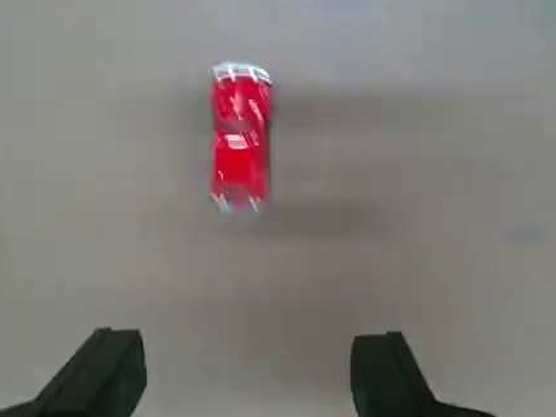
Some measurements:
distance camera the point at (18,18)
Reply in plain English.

From the viewpoint of this photo, the point at (18,18) is 38.4 cm away.

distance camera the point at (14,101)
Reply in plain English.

From the viewpoint of this photo, the point at (14,101) is 40.8 cm away.

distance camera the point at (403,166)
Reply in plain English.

From the viewpoint of this photo, the point at (403,166) is 40.9 cm away.

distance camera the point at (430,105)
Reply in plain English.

From the viewpoint of this photo, the point at (430,105) is 39.0 cm away.

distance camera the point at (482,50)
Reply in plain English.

From the viewpoint of this photo, the point at (482,50) is 37.3 cm away.

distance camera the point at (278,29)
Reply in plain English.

From the viewpoint of this photo, the point at (278,29) is 37.6 cm away.

